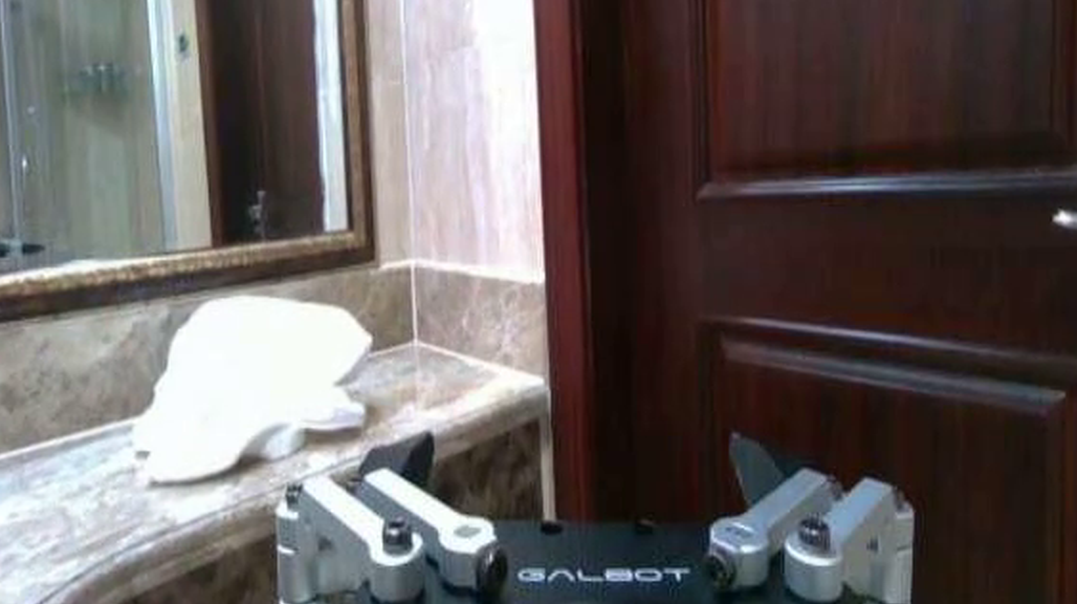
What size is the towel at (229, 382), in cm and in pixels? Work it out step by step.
True size ~ 27.6 cm
Edge pixels: (150, 405), (370, 344)
Size in pixels = sqrt((370 - 150)**2 + (405 - 344)**2) = 228 px
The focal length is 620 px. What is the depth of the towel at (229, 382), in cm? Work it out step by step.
Depth = focal length * true size / size in pixels = 620 * 27.6 / 228 = 75.1 cm
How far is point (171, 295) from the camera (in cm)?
91.0
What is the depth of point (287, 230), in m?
1.737
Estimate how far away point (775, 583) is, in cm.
12.1
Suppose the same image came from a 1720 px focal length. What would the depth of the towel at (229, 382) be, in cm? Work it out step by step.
Depth = focal length * true size / size in pixels = 1720 * 27.6 / 228 = 208.2 cm
